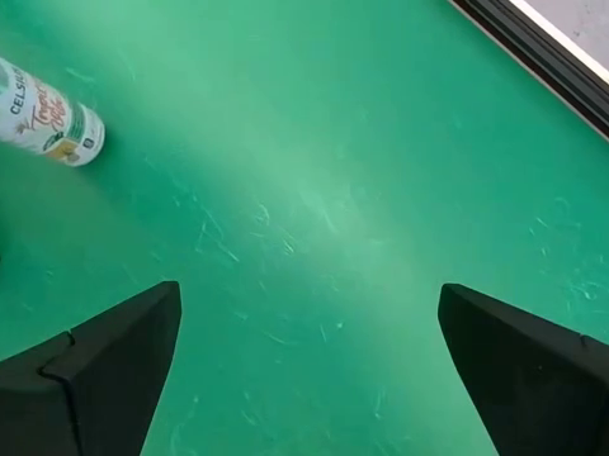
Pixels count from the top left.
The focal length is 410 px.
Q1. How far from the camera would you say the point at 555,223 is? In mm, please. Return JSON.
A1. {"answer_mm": 340}

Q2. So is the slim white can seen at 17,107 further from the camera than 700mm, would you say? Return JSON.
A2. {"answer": false}

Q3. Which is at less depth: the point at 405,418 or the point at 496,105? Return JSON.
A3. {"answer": "point at 405,418"}

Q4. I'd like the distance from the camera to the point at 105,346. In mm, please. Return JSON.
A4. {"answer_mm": 66}

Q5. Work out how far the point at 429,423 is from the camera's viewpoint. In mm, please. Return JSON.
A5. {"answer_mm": 313}

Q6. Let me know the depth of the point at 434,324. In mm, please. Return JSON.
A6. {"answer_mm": 329}

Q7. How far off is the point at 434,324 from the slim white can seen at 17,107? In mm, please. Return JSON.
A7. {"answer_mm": 350}

